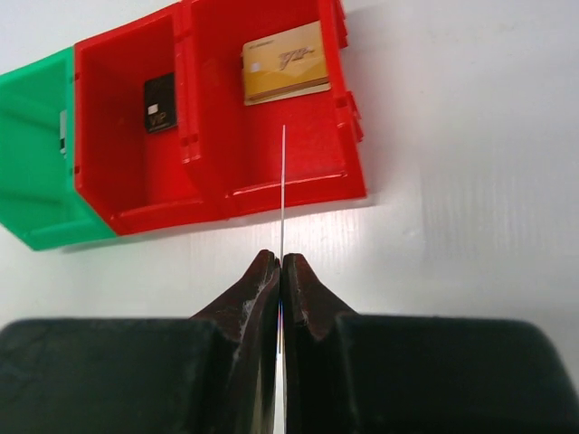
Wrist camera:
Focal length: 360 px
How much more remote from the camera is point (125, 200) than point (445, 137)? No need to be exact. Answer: Approx. 7 cm
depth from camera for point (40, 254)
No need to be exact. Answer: Approx. 42 cm
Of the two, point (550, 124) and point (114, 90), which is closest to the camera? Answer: Point (550, 124)
